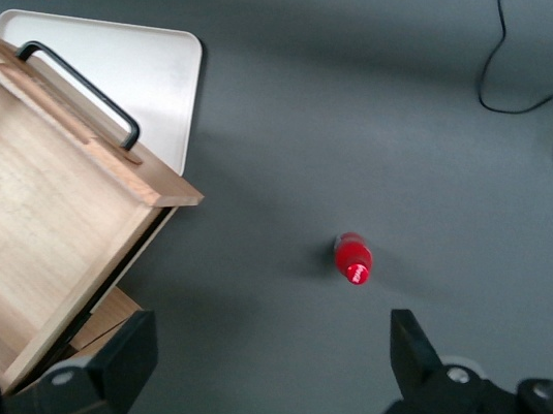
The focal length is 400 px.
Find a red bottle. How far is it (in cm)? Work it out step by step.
Pixel: (352, 253)
Endpoints: (336, 266), (369, 250)
Size in the image = sqrt((369 - 336)^2 + (266 - 250)^2) = 37 px
Actual size ≈ 5.2 cm
Distance from the camera = focal length * actual size / size in the image = 400 * 5.2 / 37 = 56.2 cm
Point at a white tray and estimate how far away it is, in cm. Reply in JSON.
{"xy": [146, 67], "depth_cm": 69.2}
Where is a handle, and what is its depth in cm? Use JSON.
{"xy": [31, 46], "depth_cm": 43.2}
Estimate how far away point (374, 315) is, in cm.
67.2
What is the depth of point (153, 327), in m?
0.139
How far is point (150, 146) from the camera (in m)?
0.693
